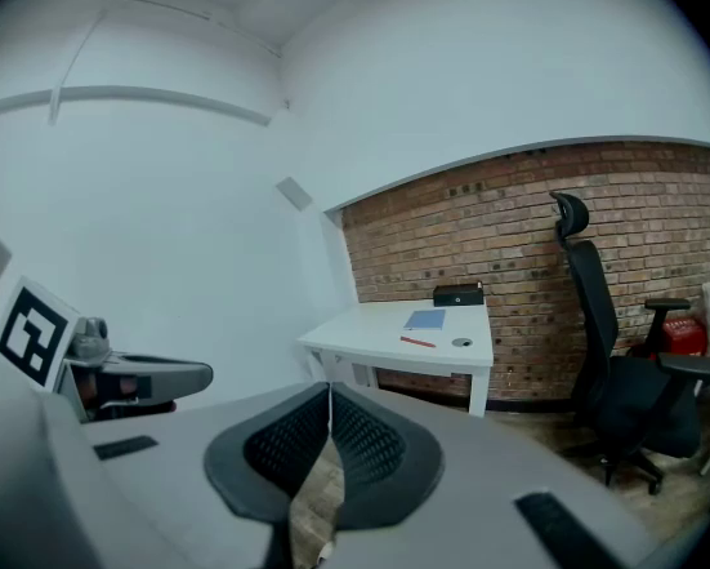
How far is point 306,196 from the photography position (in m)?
1.15

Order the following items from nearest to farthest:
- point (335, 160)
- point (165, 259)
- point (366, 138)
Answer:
point (165, 259) → point (366, 138) → point (335, 160)

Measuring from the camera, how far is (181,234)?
66.2 centimetres

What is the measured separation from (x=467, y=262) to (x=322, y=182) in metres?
0.97

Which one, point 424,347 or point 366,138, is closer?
point 424,347

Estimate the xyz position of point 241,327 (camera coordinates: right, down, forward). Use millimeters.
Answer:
(-558, 211, 851)

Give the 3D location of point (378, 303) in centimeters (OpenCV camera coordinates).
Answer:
(15.3, 12.6, 127.1)

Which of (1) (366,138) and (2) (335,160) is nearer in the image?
(1) (366,138)

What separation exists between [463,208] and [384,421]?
3.693ft

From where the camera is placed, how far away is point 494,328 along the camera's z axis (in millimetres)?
952

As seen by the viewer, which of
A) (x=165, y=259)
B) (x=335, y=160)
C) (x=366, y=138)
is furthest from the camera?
(x=335, y=160)

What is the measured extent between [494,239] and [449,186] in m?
0.36

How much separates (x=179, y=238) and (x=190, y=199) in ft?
0.67

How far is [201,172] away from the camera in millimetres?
734

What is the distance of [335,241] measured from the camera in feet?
4.22

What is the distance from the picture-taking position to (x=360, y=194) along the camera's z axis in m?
1.05

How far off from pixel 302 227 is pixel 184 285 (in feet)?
2.59

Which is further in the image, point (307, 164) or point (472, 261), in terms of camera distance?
point (307, 164)

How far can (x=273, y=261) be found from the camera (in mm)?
1043

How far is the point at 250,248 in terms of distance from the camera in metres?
0.94

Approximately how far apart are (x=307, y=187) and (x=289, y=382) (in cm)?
121.9

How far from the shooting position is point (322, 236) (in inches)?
46.75

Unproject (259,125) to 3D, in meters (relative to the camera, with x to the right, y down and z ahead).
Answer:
(-0.613, -1.082, 1.008)
